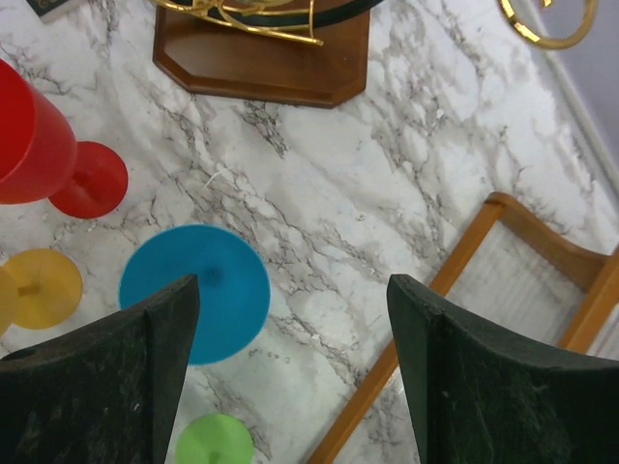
What's the distance to point (345,111) from the camera position? -> approximately 40.9cm
Estimate the distance between the camera and point (45,399). -> approximately 6.0cm
What depth does the camera see point (132,359) at? -> approximately 9.1cm
